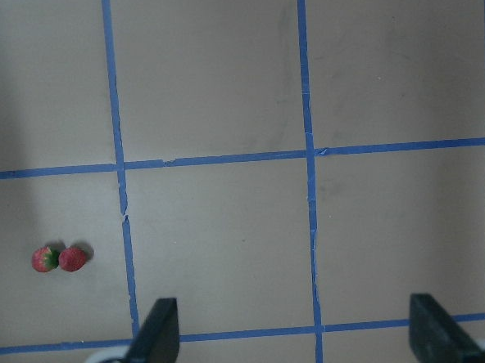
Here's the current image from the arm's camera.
side offset from the gripper to the strawberry located at (x=45, y=256): left by 285mm
the strawberry located at (x=45, y=256) approach-axis distance ahead of gripper: 301mm
